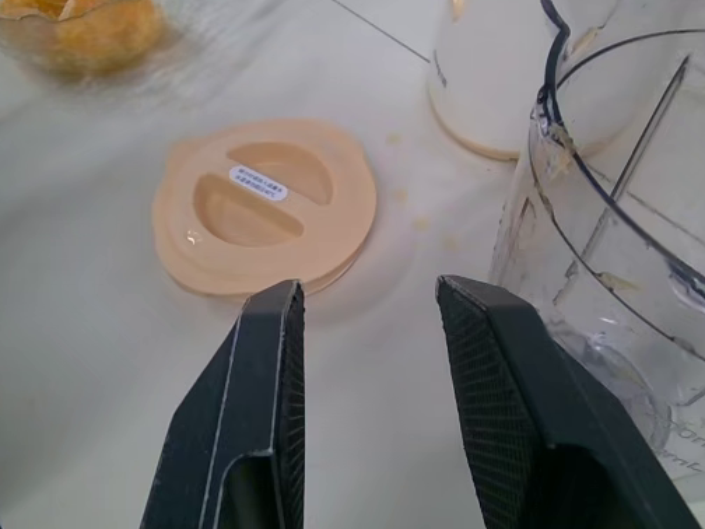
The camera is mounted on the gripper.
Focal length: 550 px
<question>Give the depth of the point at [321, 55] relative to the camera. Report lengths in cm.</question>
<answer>43.1cm.</answer>
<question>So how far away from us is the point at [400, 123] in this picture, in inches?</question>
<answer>15.1in.</answer>
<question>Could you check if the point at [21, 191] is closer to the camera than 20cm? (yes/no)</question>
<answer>No.</answer>
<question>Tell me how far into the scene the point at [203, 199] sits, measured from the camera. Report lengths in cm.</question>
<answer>32.6cm.</answer>
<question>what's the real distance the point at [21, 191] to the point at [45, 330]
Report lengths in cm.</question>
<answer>11.4cm.</answer>
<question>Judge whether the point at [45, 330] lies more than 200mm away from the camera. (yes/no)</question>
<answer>Yes.</answer>
